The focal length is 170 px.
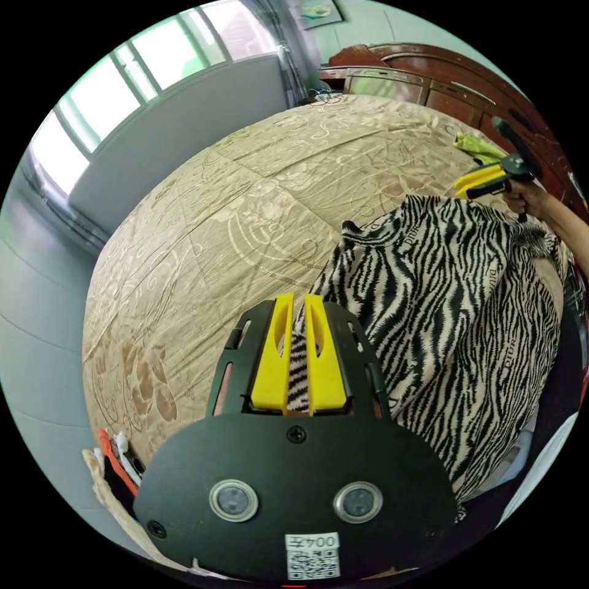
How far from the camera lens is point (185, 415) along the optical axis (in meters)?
0.24

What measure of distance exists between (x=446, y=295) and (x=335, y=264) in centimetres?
18.9

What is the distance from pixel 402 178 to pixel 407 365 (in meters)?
0.43

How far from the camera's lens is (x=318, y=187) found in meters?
0.36

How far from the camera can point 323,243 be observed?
29.8 cm

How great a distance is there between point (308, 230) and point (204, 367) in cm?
31.6

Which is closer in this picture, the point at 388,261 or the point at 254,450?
the point at 254,450

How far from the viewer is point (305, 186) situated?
375 mm

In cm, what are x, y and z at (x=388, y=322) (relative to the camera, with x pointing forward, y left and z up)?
(21.7, -12.5, -2.9)

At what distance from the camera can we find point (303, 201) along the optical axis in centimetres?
35.4

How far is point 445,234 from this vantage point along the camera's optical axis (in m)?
0.25

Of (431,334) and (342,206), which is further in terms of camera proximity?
(342,206)

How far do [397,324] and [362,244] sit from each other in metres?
0.14

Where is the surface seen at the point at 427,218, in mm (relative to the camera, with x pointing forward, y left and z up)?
(272, -269, 169)

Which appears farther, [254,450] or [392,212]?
[392,212]

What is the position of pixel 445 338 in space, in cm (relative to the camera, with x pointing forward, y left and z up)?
(18.5, -20.5, -5.2)

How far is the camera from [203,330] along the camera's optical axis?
28.9 centimetres

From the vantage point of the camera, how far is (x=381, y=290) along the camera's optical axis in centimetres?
23.6

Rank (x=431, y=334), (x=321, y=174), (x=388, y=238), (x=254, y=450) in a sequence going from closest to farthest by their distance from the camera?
(x=254, y=450) < (x=431, y=334) < (x=388, y=238) < (x=321, y=174)

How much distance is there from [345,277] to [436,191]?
35.9 centimetres

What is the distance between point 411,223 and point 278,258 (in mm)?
268

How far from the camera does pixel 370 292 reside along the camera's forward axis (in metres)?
0.24

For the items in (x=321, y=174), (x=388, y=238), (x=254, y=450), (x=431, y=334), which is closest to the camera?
(x=254, y=450)
